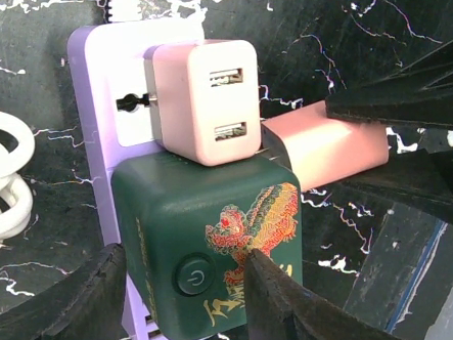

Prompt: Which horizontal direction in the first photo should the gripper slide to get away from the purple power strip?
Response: right

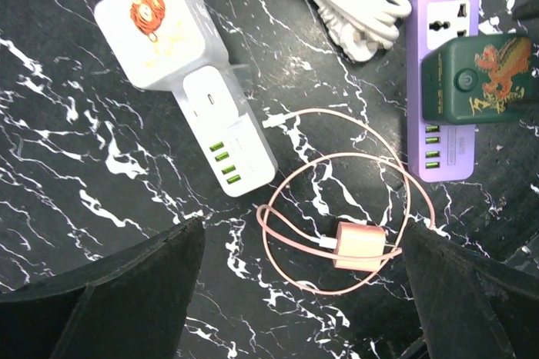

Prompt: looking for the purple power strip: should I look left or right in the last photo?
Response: right

